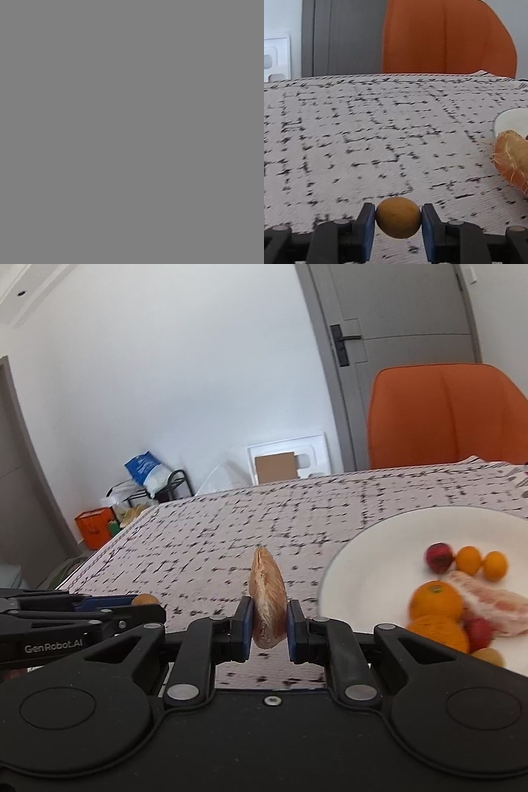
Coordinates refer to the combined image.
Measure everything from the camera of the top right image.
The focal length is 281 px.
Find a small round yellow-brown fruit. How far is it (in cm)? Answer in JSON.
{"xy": [398, 217], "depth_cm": 13.2}
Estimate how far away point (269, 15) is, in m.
1.314
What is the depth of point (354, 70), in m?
1.684
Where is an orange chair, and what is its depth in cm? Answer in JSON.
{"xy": [447, 32], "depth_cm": 78.9}
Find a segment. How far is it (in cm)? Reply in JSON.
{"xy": [518, 156], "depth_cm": 18.8}
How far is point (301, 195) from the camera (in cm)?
22.1
